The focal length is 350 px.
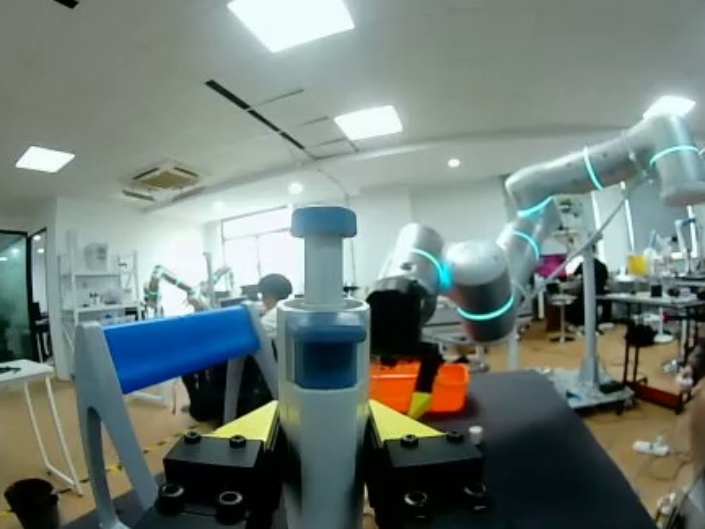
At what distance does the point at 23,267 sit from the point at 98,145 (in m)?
3.141

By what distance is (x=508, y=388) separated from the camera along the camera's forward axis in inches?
29.34

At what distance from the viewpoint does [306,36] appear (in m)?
1.845

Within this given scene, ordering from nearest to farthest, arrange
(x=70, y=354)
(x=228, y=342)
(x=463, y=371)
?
(x=228, y=342) → (x=463, y=371) → (x=70, y=354)

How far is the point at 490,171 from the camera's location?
5134 millimetres

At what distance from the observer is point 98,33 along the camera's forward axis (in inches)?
51.43

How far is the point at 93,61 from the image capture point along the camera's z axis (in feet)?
4.996

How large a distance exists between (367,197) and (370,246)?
829 millimetres

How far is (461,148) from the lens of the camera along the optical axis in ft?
13.391

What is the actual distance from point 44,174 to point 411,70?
162.34 inches

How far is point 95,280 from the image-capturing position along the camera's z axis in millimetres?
3845

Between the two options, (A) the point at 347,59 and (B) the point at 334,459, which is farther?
(A) the point at 347,59

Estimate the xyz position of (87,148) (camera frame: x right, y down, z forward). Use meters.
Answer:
(-2.680, -1.232, 2.629)

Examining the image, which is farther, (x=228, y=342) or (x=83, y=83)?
(x=83, y=83)

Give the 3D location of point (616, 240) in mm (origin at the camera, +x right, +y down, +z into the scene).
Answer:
(4562, -456, 4672)

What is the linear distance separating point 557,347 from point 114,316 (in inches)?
235.24

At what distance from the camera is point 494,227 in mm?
5332

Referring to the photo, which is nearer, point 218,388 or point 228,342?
point 228,342

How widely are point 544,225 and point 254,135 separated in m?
3.297

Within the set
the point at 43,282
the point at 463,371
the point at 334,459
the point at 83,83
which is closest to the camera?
the point at 334,459

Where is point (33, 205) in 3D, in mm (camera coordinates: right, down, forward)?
(-4708, -946, 3452)

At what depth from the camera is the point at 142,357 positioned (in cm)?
28.2

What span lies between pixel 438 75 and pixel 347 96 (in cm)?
83.1
